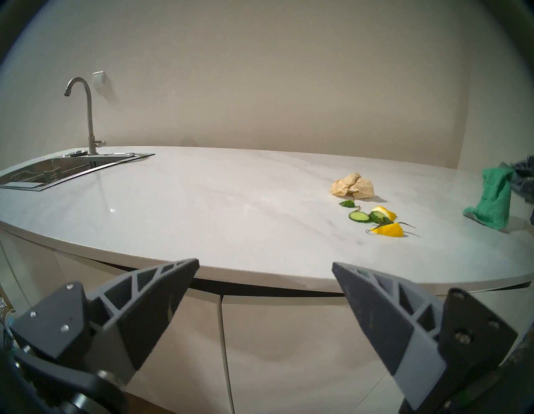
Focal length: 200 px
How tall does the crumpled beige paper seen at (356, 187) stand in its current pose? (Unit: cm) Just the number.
3.4
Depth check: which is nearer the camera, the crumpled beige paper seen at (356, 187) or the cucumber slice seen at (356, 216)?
cucumber slice
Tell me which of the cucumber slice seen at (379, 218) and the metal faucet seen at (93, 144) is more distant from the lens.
metal faucet
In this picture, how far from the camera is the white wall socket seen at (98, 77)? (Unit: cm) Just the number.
92.1
